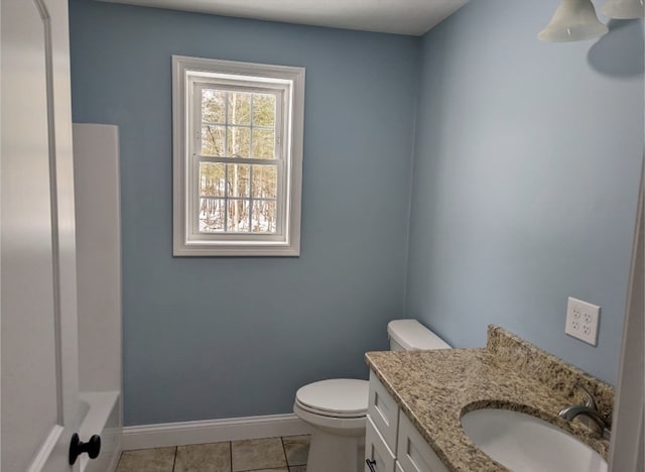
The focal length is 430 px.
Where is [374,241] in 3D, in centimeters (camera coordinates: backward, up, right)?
(-263, -3, 32)

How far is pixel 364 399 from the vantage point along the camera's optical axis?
7.09 feet

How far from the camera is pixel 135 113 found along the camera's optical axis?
2266 mm

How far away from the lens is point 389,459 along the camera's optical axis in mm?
1412

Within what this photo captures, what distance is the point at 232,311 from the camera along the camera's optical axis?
8.20ft

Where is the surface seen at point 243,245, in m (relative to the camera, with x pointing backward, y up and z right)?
(-2.46, -0.06, -0.46)

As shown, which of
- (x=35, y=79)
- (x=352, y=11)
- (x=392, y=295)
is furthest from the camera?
(x=392, y=295)

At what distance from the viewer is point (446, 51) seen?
223 centimetres

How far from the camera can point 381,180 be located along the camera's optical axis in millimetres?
2598

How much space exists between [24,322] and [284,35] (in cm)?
211

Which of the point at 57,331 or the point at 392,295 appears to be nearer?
the point at 57,331

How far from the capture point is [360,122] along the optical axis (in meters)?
2.53

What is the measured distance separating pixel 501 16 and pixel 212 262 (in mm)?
1863

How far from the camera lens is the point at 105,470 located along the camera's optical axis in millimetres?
2072

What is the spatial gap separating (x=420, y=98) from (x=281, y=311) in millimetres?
1516

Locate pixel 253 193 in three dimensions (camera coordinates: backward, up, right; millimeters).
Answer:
(-2576, 259, -417)

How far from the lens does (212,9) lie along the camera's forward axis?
7.30 feet

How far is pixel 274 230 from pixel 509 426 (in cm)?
169

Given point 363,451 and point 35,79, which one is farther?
point 363,451

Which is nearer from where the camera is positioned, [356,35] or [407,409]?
[407,409]

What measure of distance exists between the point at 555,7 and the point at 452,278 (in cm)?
122

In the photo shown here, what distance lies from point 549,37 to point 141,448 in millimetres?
2756

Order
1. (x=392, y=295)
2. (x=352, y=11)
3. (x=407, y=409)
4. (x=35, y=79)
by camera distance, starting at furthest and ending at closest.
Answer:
(x=392, y=295) > (x=352, y=11) > (x=407, y=409) > (x=35, y=79)
